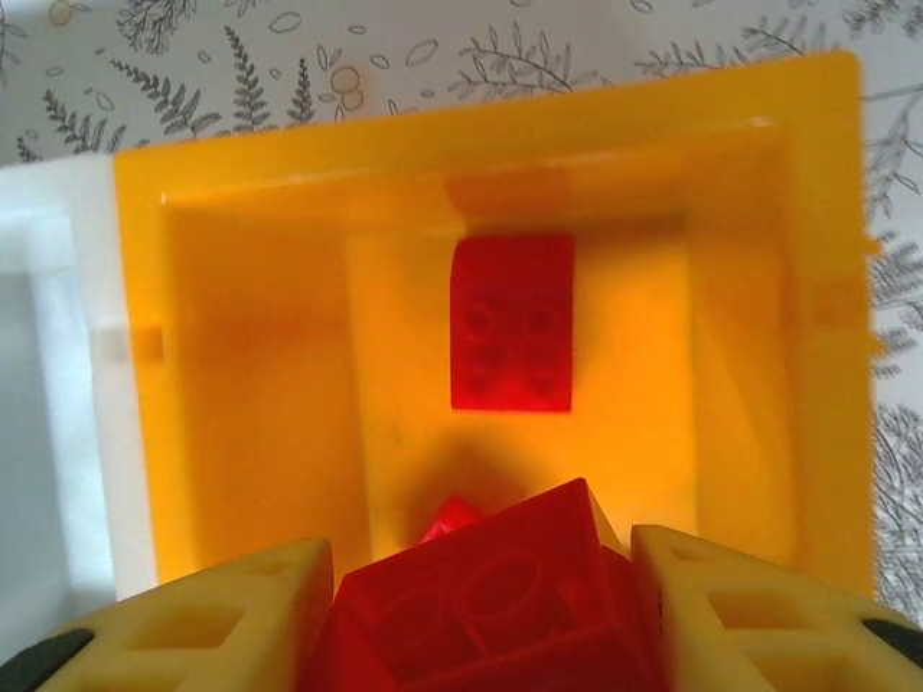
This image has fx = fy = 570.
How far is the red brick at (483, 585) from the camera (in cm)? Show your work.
Physical size ~ 4.6 cm
Edge pixels: (341, 585), (635, 585)
Size in the image = 635 - 341 = 294 px
Depth = focal length * physical size / size in the image = 570 * 4.6 / 294 = 8.9 cm
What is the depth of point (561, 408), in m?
0.140
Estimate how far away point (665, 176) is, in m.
0.107
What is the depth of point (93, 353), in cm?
10.3
